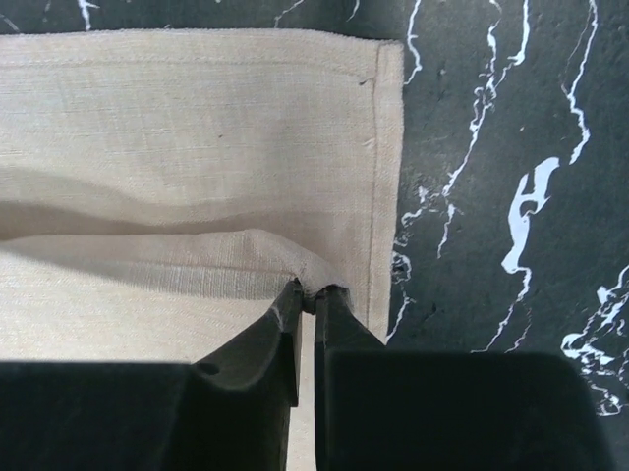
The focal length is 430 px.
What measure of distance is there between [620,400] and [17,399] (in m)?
0.271

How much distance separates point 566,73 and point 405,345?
133mm

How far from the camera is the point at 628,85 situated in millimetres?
138

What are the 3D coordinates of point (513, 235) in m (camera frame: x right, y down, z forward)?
(0.081, 0.000, 0.170)

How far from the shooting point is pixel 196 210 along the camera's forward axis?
172 mm

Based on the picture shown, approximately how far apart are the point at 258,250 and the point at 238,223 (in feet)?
0.046

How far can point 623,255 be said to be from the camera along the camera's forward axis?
0.560 feet

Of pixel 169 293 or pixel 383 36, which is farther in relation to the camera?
pixel 169 293

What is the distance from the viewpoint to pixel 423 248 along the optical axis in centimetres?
17.6

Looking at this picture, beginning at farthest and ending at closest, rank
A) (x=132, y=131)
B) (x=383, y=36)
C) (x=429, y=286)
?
(x=429, y=286), (x=132, y=131), (x=383, y=36)

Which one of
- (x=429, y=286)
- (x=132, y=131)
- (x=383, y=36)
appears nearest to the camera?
(x=383, y=36)

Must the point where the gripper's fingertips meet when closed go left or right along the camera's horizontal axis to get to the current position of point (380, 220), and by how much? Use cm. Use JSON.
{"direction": "right", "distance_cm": 2.8}

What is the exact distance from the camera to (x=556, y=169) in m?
0.154

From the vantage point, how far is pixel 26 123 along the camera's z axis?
15.9 cm

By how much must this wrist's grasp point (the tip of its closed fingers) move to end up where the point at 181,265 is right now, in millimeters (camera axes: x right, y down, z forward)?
(-54, -7, 30)

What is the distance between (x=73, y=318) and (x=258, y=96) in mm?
139

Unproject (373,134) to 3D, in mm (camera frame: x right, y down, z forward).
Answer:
(21, -36, 153)

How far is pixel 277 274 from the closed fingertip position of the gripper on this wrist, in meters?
0.028

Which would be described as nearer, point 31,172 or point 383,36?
point 383,36

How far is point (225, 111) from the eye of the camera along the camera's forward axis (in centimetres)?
15.2

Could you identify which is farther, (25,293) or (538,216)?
(25,293)

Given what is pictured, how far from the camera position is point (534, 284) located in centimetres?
18.1

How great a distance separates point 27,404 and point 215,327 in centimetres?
17.0

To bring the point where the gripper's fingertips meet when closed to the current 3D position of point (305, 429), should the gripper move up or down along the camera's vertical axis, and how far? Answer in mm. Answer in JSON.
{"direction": "down", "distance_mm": 83}

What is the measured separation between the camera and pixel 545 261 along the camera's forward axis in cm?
17.5

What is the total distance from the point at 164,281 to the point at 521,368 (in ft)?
0.565

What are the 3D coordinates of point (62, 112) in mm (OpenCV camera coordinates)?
(-90, -44, 156)
